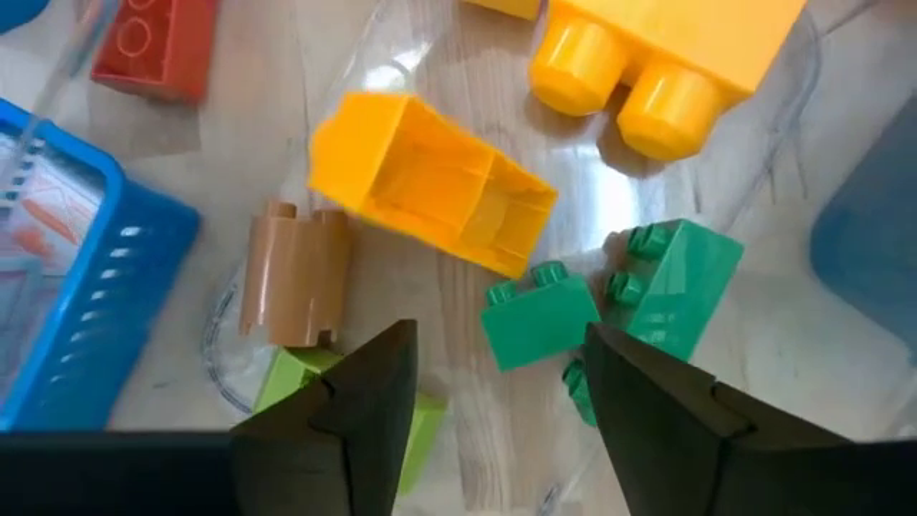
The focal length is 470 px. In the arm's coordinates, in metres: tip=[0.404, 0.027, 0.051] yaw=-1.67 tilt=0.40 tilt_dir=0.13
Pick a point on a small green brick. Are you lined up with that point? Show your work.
Small green brick: pixel (536, 320)
Going straight down, the gripper lands at: (504, 328)
Offset right in the image ≈ 0.010 m
Offset up in the image ≈ 0.003 m
Image right, in the arm's axes = (cos(yaw), sin(yaw)) = (cos(-1.67), sin(-1.67)) = (-0.099, -0.995)
Image up, in the arm's axes = (-sin(yaw), cos(yaw)) = (0.995, -0.099)
Move = offset right · image right + offset up · image up = 0.010 · (-0.099, -0.995) + 0.003 · (0.995, -0.099) = (0.002, -0.010) m
New position = tip + move = (0.404, 0.027) + (0.002, -0.010) = (0.406, 0.017) m
Length of the move = √(0.002² + (-0.010)²) = 0.010 m
Lined up (within 0.02 m)? 0.010 < 0.02, so yes
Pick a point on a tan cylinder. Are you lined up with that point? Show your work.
Tan cylinder: pixel (297, 265)
Going straight down, the gripper lands at: (504, 328)
Offset right in the image ≈ -0.066 m
Offset up in the image ≈ 0.019 m
Image right, in the arm's axes = (cos(yaw), sin(yaw)) = (cos(-1.67), sin(-1.67)) = (-0.099, -0.995)
Image up, in the arm's axes = (-sin(yaw), cos(yaw)) = (0.995, -0.099)
Move = offset right · image right + offset up · image up = -0.066 · (-0.099, -0.995) + 0.019 · (0.995, -0.099) = (0.025, 0.064) m
New position = tip + move = (0.404, 0.027) + (0.025, 0.064) = (0.429, 0.091) m
Length of the move = √(0.025² + 0.064²) = 0.069 m
Lined up (within 0.02 m)? 0.069 ≥ 0.02, so no
